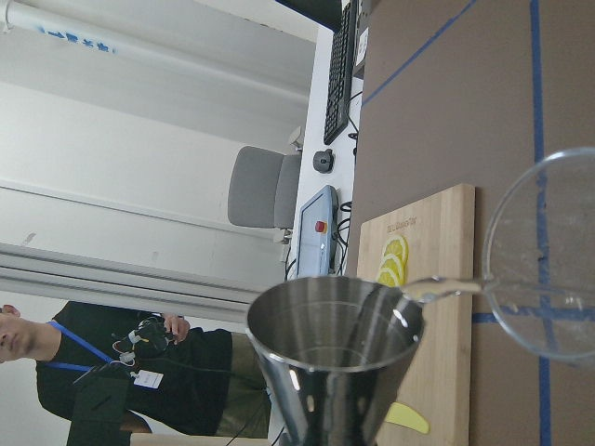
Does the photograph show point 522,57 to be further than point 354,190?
No

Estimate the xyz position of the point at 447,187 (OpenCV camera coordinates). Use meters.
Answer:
(0.178, -0.046, 0.514)

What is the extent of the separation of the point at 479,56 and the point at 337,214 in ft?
2.01

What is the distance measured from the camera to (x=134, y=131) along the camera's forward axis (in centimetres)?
260.7

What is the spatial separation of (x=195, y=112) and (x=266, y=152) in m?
0.71

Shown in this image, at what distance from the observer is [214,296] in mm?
639

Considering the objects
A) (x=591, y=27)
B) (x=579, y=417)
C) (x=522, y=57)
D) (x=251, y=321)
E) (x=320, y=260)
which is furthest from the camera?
(x=320, y=260)

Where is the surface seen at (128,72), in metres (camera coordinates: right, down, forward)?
(-1.032, -0.937, 2.634)

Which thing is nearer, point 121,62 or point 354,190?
point 354,190

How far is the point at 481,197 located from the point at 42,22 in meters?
2.56

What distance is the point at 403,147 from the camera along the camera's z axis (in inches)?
25.05

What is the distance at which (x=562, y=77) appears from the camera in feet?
1.26

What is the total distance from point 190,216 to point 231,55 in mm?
970

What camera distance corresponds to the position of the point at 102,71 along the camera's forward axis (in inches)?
102.07

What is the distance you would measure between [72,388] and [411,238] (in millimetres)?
1253

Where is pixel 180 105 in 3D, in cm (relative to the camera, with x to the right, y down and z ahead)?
(-73.5, -75.4, 271.4)

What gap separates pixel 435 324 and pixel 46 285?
0.52 metres

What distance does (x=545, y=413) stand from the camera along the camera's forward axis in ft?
1.11

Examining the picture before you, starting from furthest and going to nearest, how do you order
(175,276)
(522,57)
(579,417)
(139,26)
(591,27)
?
(139,26)
(175,276)
(522,57)
(591,27)
(579,417)

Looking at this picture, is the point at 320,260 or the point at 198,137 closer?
the point at 320,260

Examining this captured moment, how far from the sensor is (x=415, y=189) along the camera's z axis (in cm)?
58.4

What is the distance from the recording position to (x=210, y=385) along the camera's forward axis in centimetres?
147.4

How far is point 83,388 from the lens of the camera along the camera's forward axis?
110.3cm
